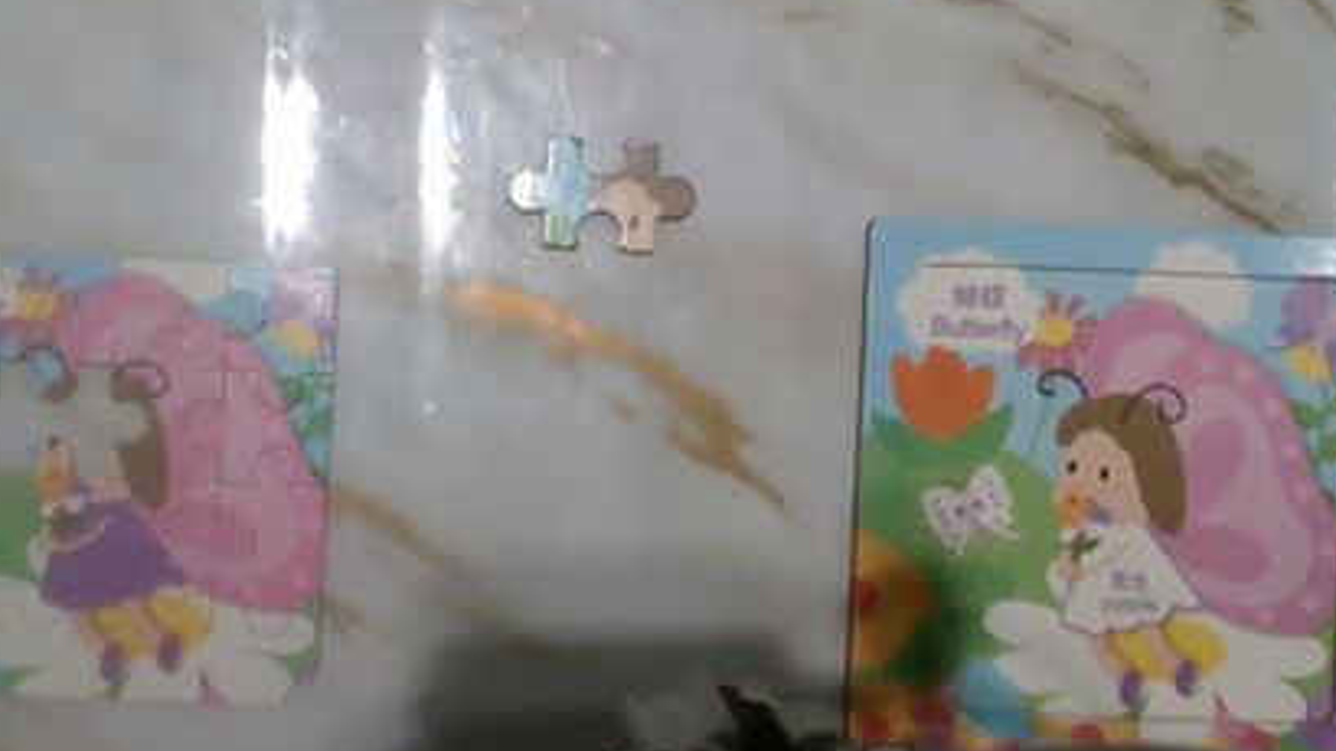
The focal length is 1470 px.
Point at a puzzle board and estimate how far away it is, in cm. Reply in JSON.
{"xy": [106, 383], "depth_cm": 40.5}
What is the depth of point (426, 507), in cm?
40.9
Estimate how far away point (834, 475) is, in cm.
41.0
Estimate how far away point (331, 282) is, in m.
0.407
